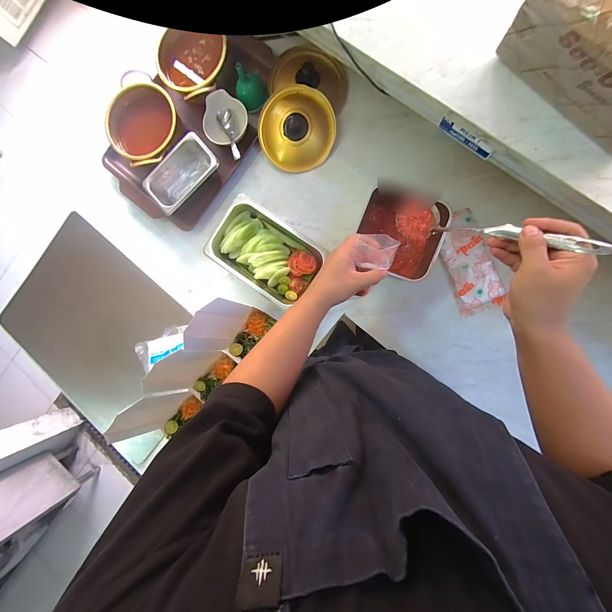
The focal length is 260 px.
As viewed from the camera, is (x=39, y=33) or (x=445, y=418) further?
(x=39, y=33)

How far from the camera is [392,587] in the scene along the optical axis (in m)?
0.15

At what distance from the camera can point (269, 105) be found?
59.0 centimetres

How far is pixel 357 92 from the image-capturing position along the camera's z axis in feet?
1.97

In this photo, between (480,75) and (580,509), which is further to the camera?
(480,75)

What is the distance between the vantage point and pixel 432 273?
1.916 feet

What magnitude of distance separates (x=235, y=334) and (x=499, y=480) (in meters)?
0.52

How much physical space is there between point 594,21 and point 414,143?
317 mm

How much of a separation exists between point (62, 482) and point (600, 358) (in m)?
2.09

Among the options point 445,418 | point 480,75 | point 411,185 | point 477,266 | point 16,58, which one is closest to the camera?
point 445,418

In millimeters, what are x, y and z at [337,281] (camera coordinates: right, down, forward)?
(47, -36, 385)

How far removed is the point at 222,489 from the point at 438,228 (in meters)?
0.45

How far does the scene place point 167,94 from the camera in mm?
588

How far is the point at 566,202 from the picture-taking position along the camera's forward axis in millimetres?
394

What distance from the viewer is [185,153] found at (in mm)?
613

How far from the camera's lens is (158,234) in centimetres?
68.2

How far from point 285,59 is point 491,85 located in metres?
0.45

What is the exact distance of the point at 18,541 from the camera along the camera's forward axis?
1220 millimetres

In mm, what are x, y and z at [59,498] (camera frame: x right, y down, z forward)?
(-1170, 915, 1252)

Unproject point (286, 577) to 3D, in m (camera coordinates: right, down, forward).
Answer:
(-0.011, 0.153, 0.148)

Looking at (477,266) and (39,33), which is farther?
(39,33)

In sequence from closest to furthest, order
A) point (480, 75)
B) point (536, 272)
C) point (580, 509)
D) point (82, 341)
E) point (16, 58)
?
point (580, 509), point (536, 272), point (480, 75), point (82, 341), point (16, 58)

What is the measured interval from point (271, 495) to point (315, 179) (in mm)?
612
